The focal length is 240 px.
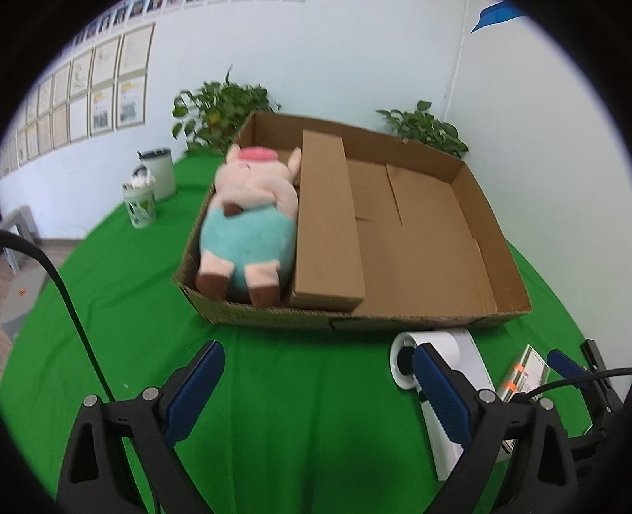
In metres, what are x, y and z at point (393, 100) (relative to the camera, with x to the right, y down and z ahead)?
(0.367, -0.831, 0.918)

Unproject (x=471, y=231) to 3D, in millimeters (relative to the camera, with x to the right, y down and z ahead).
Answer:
(284, -75, 379)

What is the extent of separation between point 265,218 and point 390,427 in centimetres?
21.7

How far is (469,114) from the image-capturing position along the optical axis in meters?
0.76

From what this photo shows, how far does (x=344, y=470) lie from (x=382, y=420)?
5.9 cm

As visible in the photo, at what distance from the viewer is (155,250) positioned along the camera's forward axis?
0.30 metres

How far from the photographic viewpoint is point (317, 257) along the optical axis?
0.20 metres

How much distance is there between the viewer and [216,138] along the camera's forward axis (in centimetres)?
69.8

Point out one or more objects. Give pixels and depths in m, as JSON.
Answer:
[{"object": "tray", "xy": [277, 316], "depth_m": 0.199}, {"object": "pig", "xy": [249, 225], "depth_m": 0.191}, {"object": "paper cup", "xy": [138, 202], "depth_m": 0.310}, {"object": "white mug", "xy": [160, 174], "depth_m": 0.388}, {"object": "long box", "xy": [328, 222], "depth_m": 0.220}]

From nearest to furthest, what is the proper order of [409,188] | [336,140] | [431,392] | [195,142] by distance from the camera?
1. [431,392]
2. [336,140]
3. [409,188]
4. [195,142]

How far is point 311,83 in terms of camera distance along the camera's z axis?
2.815ft

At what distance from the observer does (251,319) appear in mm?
211

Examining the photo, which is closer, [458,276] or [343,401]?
[343,401]

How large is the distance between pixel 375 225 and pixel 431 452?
11.62 inches

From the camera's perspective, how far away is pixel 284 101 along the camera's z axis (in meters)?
0.91

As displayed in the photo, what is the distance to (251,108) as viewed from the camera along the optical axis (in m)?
0.75

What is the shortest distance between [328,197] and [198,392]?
8.18 inches

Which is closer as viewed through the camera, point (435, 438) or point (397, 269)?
point (435, 438)
